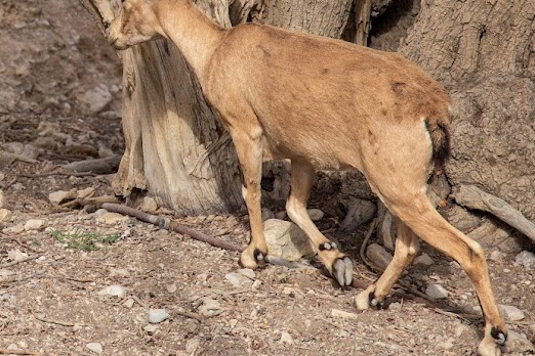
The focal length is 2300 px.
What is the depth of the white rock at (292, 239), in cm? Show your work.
Edges: (265, 242), (310, 242)
Physical size ≈ 26.5 cm
Size in pixels = 310 - 265 = 45 px
Depth = focal length * physical size / size in pixels = 2300 * 26.5 / 45 = 1354.4 cm
